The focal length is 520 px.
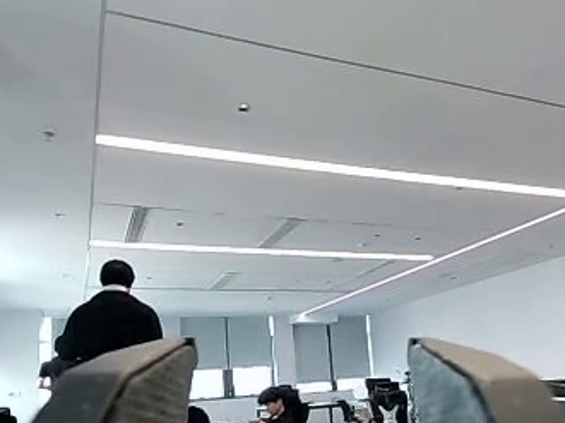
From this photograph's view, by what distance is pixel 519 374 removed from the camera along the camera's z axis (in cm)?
7.0

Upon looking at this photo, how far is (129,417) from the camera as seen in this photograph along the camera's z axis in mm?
69

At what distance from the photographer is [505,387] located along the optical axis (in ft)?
0.219

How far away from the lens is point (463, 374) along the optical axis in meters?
0.071

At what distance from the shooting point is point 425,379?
0.083m

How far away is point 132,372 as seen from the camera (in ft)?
0.240
